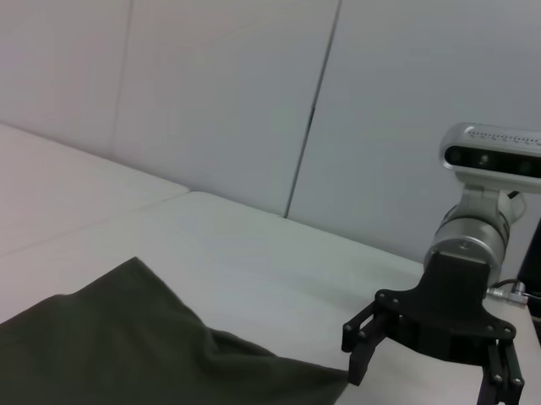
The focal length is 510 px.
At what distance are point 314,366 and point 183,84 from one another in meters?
0.639

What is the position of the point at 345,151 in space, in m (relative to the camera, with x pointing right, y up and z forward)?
(0.137, 0.092, 0.876)

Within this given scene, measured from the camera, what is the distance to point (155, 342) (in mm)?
463

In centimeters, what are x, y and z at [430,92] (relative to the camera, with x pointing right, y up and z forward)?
(26.0, 17.8, 81.3)

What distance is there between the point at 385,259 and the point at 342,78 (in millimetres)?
306

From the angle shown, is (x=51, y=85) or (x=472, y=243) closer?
(x=472, y=243)

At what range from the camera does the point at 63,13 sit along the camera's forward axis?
1004 millimetres

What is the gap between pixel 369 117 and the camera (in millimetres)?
851

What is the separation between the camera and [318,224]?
91.3cm

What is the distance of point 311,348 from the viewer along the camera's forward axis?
51.6 cm

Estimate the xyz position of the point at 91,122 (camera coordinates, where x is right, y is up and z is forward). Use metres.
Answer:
(-0.345, 0.166, 1.036)

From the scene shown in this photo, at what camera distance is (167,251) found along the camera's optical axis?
66.8 cm

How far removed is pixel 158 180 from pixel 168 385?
61.2 cm

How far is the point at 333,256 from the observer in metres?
0.789

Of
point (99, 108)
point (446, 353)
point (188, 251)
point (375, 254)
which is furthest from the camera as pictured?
point (99, 108)

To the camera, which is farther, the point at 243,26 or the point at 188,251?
the point at 243,26

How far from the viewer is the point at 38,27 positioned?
1.028 meters

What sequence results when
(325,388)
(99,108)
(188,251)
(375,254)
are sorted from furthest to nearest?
(99,108) → (375,254) → (188,251) → (325,388)

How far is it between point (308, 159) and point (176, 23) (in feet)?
1.129

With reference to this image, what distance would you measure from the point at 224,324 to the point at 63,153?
2.070 feet

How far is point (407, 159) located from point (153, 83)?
48.7 cm

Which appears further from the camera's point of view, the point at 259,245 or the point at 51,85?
the point at 51,85

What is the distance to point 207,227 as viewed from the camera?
790 millimetres
